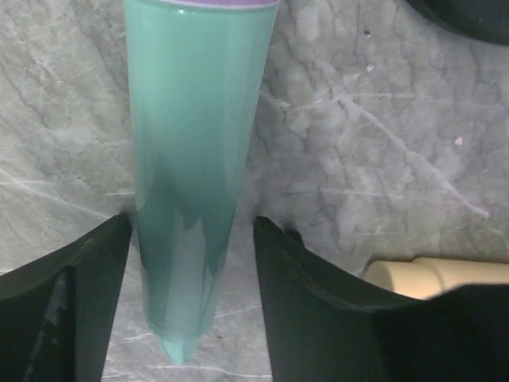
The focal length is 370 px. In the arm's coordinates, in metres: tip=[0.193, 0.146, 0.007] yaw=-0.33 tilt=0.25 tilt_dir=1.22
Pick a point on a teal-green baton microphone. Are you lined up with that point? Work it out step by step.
Teal-green baton microphone: at (191, 145)
Spot straight below the gripper: (188, 224)
Error right in the image ≈ 0.003 m
Error up in the image ≈ 0.053 m
Image right, in the arm's axes = (cos(yaw), sin(yaw)) = (cos(-0.33), sin(-0.33)) = (0.946, -0.324)
Image up, in the arm's axes = (-sin(yaw), cos(yaw)) = (0.324, 0.946)
Move = error right · image right + error up · image up = 0.003 · (0.946, -0.324) + 0.053 · (0.324, 0.946) = (0.020, 0.049) m
Goal = tip + move = (0.193, 0.146) + (0.020, 0.049) = (0.213, 0.195) m
Length of the move = √(0.020² + 0.049²) = 0.053 m
Lined up (within 0.02 m)? 0.053 ≥ 0.02, so no
